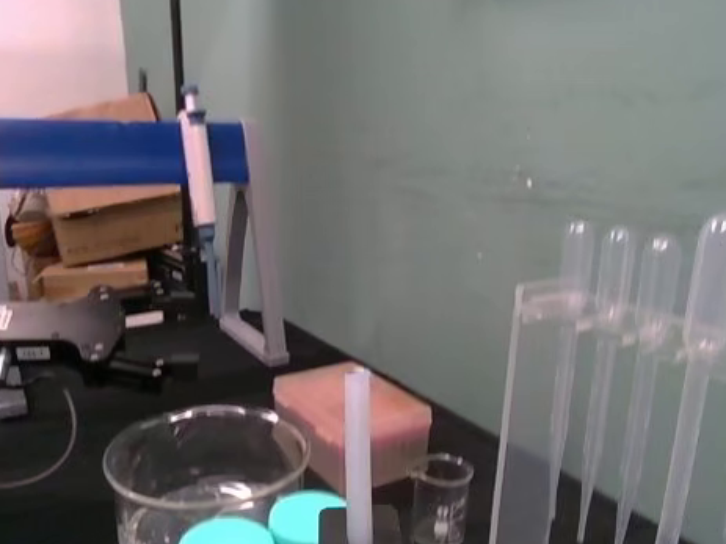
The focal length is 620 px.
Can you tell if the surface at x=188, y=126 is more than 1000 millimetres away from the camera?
nope
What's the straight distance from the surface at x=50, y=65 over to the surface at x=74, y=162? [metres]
roughly 2.132 metres
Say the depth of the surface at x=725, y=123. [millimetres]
roughly 631 millimetres
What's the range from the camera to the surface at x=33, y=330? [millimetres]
roughly 400 millimetres
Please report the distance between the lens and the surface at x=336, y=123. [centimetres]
roughly 121.2 centimetres
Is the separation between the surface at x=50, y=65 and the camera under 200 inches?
yep
